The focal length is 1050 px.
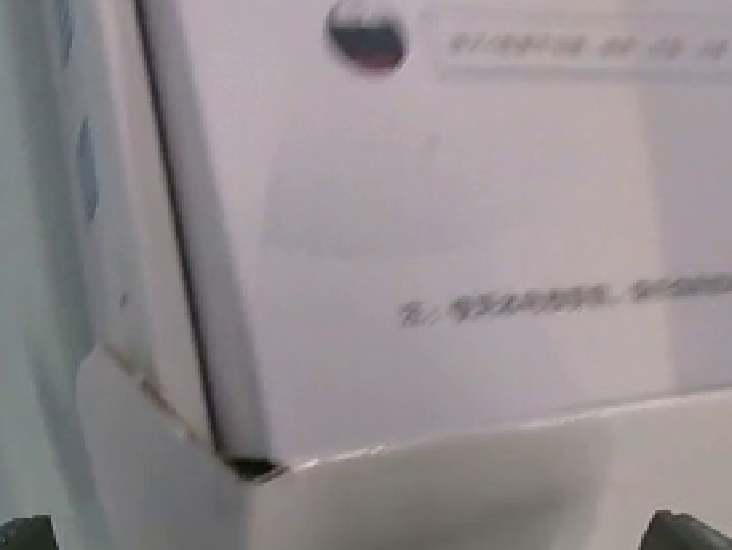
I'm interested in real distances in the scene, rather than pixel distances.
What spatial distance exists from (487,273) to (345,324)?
0.083 ft

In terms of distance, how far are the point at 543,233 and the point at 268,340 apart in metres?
0.050

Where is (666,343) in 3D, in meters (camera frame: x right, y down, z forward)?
(0.047, 0.011, 0.165)

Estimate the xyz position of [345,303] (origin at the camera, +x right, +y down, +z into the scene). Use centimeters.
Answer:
(-0.3, 0.4, 14.7)

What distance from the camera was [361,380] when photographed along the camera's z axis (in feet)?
0.468

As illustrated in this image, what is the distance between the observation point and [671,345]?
0.166 m

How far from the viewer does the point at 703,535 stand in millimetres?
129

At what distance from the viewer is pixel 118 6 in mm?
161

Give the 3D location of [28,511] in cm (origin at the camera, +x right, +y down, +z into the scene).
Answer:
(-6.4, 4.5, 19.4)

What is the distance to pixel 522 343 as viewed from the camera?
0.155 metres

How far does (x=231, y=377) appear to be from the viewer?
0.141 m

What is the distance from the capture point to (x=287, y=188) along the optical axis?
0.493 feet

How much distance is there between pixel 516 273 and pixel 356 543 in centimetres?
4.7

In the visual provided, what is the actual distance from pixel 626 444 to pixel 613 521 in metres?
0.020

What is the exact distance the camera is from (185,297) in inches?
5.82

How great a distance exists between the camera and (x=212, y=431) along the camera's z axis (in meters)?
0.141
